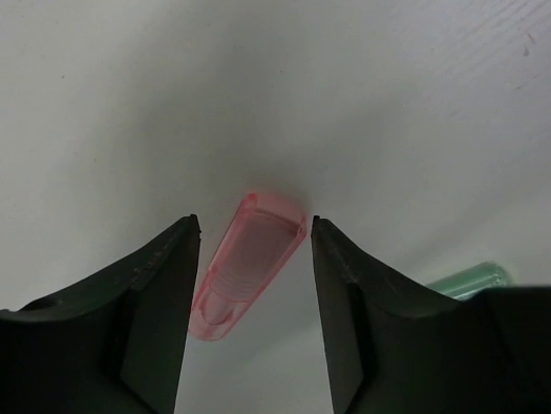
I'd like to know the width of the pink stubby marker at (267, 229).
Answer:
2.4 cm
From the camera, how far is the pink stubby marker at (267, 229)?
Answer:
15.2 cm
